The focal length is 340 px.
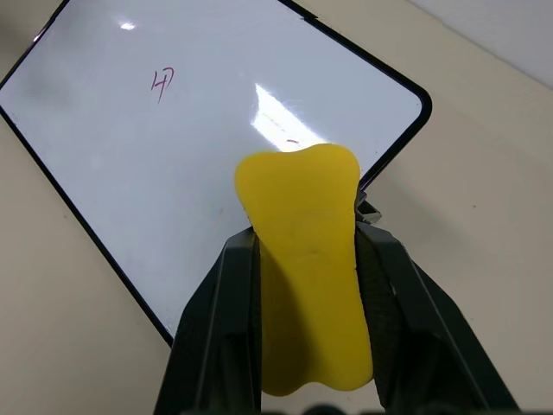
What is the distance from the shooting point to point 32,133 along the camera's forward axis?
25.7cm

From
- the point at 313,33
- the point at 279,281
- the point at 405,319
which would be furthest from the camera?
the point at 313,33

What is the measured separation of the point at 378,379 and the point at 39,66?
321 mm

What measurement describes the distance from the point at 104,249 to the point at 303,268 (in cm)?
17.6

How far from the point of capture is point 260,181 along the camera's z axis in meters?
0.10

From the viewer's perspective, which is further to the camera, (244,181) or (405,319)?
(244,181)

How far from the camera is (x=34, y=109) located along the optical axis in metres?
0.26

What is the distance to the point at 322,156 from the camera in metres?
0.10

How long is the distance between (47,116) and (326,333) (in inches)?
10.64

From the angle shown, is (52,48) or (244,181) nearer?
(244,181)

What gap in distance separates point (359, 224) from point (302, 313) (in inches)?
1.11

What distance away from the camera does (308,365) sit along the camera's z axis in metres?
0.09

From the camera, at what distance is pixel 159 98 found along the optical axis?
0.22m

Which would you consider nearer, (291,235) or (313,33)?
(291,235)

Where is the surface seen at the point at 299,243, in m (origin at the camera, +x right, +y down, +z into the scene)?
(0.007, 0.009, 0.087)

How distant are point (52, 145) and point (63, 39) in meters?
0.09

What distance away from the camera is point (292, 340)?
0.09m

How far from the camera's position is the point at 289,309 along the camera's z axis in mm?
88

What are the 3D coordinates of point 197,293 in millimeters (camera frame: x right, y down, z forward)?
(-15, 18, 70)

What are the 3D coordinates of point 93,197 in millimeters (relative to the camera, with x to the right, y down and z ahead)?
(-120, -7, 228)

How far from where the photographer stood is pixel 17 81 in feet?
0.89

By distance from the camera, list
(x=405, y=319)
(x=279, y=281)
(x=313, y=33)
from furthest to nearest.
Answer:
(x=313, y=33) → (x=279, y=281) → (x=405, y=319)

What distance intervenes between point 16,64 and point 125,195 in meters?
0.17
